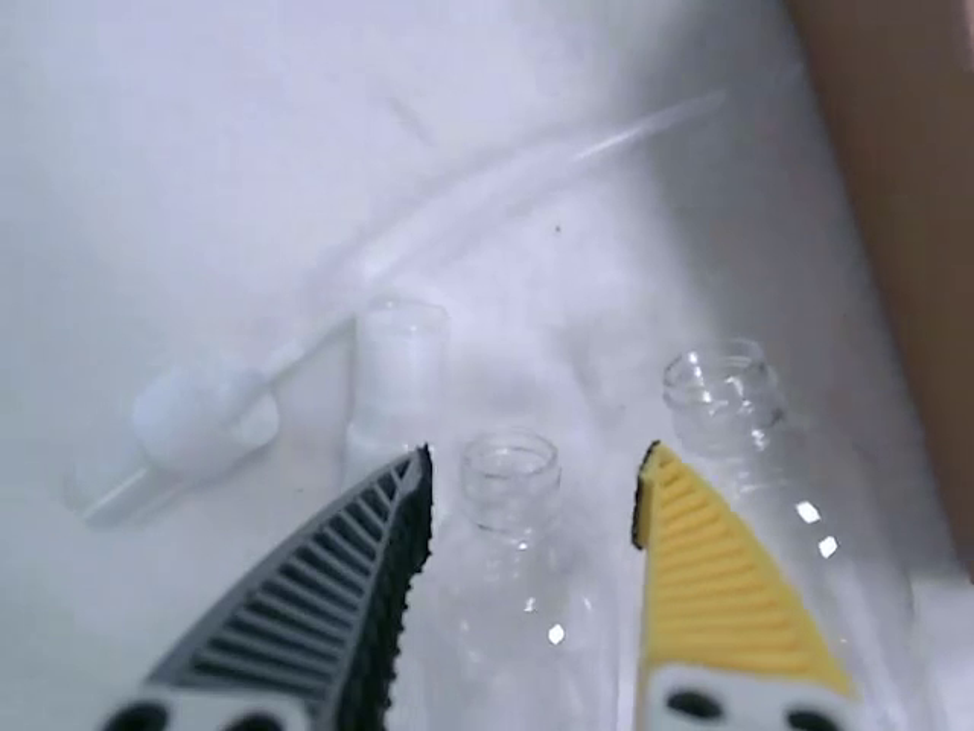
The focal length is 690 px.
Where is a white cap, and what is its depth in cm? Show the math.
Pixel: (399, 343)
Endpoints: (353, 388), (443, 395)
Span in the image = √((443 − 353)² + (395 − 388)²) = 90 px
Physical span ≈ 1.9 cm
Distance from the camera = focal length × physical span / span in the image = 690 × 1.9 / 90 = 14.6 cm
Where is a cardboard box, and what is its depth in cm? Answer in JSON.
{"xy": [898, 183], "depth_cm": 11.7}
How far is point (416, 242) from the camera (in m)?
0.14
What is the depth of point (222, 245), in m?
0.14
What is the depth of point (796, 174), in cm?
13.3
